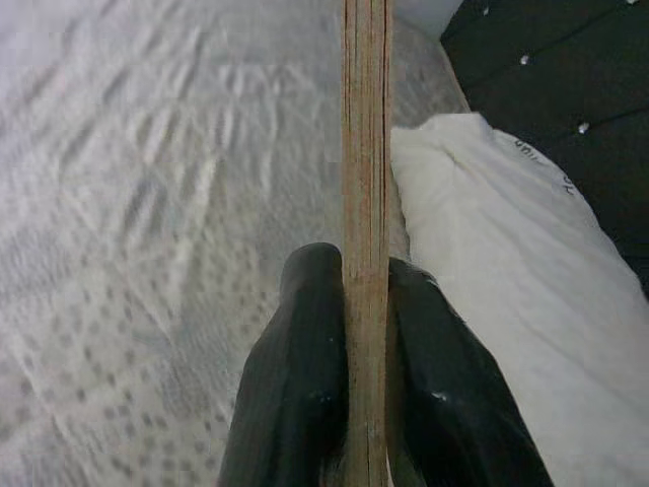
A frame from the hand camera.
> Report the depth value at the spot at pixel (56, 232). A rough figure will do. Tell me briefly.
15 in from the camera.
> Using depth, how far is the spot at pixel (374, 259) from the spot at pixel (56, 232)? A rough figure will do. Tell me briefly.
Estimated: 16 in.
> Can you measure the spot at pixel (473, 212) to the spot at pixel (623, 288)? A rough figure will do. Tell me briefly.
roughly 7 in
> Distance of the spot at pixel (473, 212) from the lens? A rough figure will do. Tell me briefly.
20 in.
> Estimate how far from the lens the spot at pixel (311, 253) is. A rough figure will do. Tell me briefly.
Roughly 4 in.
> Range to the spot at pixel (173, 331)? A rough figure will do. Tell me briefly.
Roughly 15 in.
> If I'm looking through this camera, how far away is the spot at pixel (374, 259)? A rough figure will do. Tell me briefly.
About 3 in.
> Can you measure the spot at pixel (311, 253) to the spot at pixel (173, 331)? A rough figure will do. Tell me briefly.
About 13 in, straight-line.
